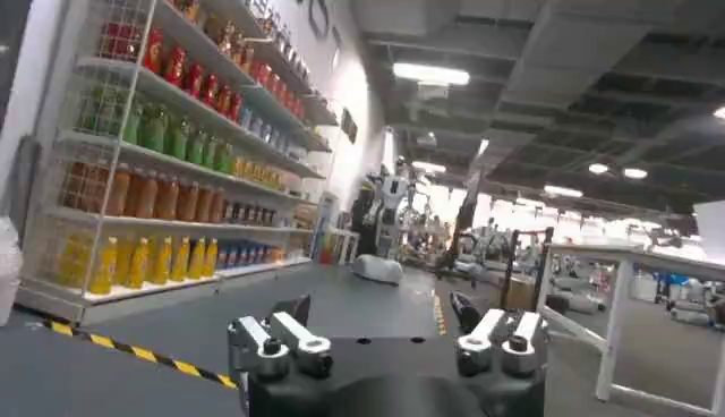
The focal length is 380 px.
How far is the point at (x=184, y=367) from the point at (x=148, y=218)?
A: 0.81 m
B: 1.16 m

A

How far is the point at (x=227, y=59) from the point at (x=136, y=134)?
A: 0.35 m
B: 0.64 m
C: 0.19 m

B

How far is the point at (x=86, y=373) from the point at (x=201, y=288)?
A: 1.76 m
B: 1.13 m

B

Along the camera's optical axis, how much farther is the point at (x=227, y=59) than the point at (x=86, y=373)?
A: 0.85 m
B: 1.39 m
C: 0.52 m

A

So how far away from us is the point at (x=134, y=206) in this picture?
A: 0.43 m
B: 0.21 m
C: 0.87 m
D: 1.79 m

D

I'd like to know how much farther the point at (x=136, y=134) is than the point at (x=184, y=367) from where the camera is.
A: 0.17 m
B: 1.66 m
C: 0.36 m
D: 0.77 m

C

Which is farther from the spot the photo was taken from, the point at (x=201, y=288) or the point at (x=148, y=218)?
A: the point at (x=148, y=218)
B: the point at (x=201, y=288)

B

